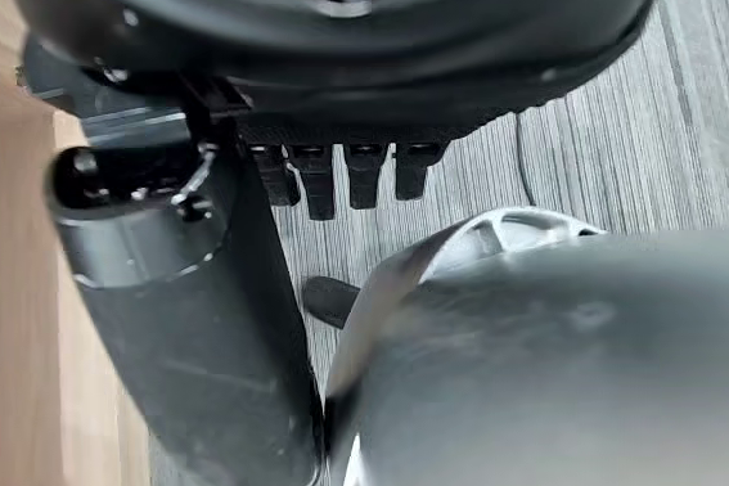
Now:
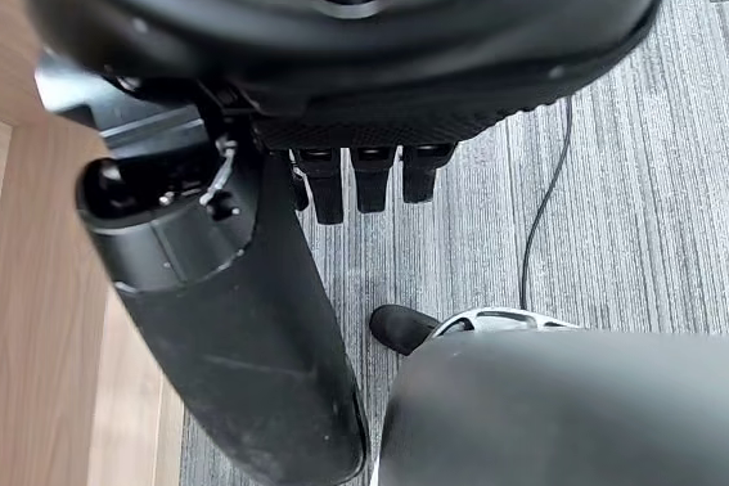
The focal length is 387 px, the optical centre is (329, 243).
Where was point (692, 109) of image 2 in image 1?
hidden
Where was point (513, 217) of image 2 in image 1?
hidden
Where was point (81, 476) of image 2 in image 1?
[57, 458]
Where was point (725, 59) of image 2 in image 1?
out of view
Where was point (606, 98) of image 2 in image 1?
hidden
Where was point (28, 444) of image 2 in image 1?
[10, 433]
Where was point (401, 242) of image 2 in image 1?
hidden
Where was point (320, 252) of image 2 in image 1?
hidden
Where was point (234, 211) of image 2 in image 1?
moved
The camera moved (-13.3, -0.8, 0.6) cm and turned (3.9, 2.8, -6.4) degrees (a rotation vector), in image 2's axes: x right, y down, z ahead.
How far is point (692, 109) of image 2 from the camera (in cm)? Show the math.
Same point in image 1: hidden, so can't triangulate
Estimated depth ≈ 55.7 cm
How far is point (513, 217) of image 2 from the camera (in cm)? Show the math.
Same point in image 1: hidden, so can't triangulate
Estimated depth ≈ 58.0 cm
